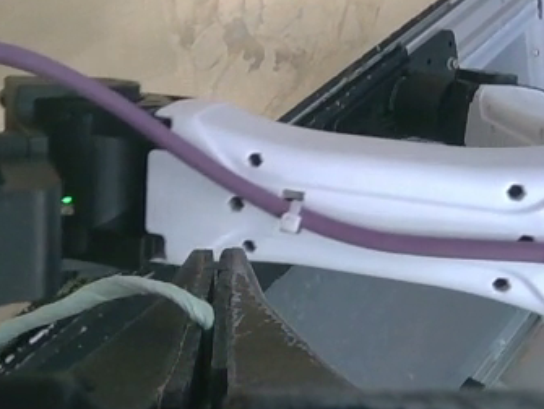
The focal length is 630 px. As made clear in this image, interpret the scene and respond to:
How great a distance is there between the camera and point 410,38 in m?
0.622

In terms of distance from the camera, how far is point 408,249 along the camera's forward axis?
22.8 centimetres

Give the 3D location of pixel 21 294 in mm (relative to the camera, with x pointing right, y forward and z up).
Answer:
(-72, 181, -26)

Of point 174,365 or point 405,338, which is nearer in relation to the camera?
point 174,365

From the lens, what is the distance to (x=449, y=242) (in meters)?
0.227

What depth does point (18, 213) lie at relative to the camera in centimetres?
17.6

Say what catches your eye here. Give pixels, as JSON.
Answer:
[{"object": "string handle", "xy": [109, 291]}]

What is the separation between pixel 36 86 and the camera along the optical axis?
0.245 meters

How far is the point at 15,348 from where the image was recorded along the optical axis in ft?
1.386

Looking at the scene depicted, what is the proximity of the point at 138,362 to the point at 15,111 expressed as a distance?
0.627 ft

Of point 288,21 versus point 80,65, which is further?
point 288,21

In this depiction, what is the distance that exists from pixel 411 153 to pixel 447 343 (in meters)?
0.655

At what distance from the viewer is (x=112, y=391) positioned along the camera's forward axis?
0.229 feet

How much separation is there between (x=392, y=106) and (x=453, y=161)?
39.4cm

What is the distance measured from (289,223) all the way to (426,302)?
1.891 ft

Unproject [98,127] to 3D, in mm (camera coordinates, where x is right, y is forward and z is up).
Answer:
(-68, 245, 30)

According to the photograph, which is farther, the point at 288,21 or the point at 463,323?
the point at 463,323

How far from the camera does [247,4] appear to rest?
477mm
